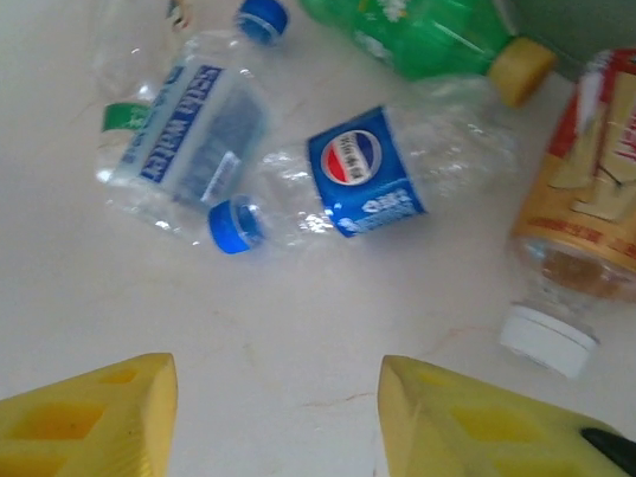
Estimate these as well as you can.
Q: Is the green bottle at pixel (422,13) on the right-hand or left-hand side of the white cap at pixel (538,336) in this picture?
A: Left
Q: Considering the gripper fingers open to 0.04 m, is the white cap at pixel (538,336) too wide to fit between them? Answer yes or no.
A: No
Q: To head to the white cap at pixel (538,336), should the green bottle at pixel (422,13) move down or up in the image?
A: Down
